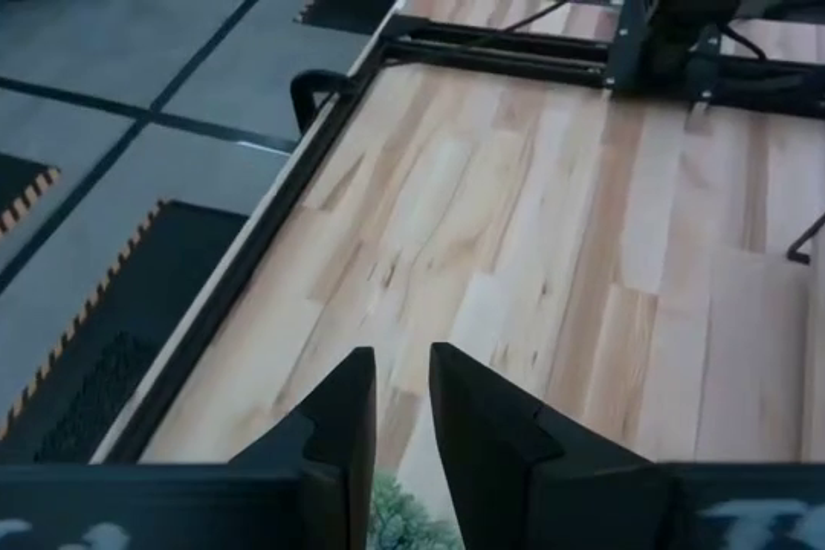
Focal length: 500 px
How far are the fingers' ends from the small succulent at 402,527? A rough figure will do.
23 cm
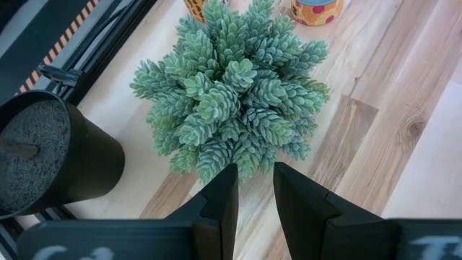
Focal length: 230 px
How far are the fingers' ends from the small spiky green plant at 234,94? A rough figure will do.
6 cm
